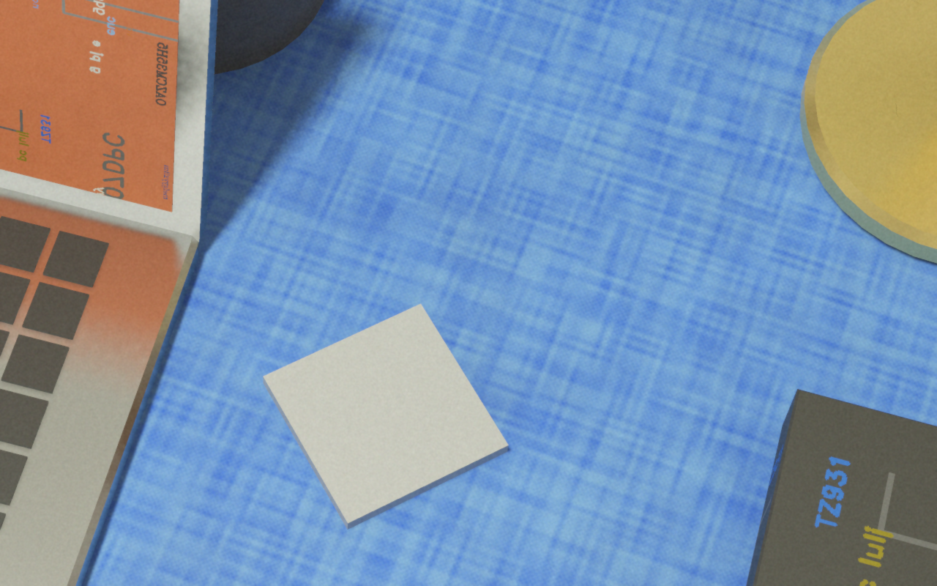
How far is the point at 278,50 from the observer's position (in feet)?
2.610

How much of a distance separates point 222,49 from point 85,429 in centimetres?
14.2

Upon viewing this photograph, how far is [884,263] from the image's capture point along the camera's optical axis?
2.530 ft

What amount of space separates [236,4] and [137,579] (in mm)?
187

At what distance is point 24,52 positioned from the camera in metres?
0.703

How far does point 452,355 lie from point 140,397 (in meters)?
0.097

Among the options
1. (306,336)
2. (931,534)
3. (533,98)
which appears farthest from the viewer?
(533,98)

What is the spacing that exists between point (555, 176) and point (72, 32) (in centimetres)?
17.2

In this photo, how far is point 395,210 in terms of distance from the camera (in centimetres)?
76.9

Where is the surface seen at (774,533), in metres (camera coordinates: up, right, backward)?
(-0.070, 0.089, -0.693)

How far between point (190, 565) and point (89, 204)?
121 mm

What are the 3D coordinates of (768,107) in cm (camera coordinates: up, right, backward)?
(6.2, 10.1, -79.8)

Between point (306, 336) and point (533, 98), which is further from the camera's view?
point (533, 98)

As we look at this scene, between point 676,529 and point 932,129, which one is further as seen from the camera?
point 932,129

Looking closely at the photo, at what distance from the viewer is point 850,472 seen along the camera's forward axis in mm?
704

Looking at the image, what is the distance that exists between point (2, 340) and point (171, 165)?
7.4 centimetres

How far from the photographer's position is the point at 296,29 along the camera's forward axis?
0.795 m

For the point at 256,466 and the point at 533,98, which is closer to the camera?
the point at 256,466

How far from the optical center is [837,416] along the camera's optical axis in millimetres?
713

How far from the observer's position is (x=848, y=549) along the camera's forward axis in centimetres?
69.2

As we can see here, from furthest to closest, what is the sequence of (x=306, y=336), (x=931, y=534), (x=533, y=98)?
(x=533, y=98) → (x=306, y=336) → (x=931, y=534)

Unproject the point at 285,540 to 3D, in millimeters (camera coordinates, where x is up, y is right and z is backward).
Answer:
(-74, -55, -711)

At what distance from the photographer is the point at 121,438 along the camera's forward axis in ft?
2.332
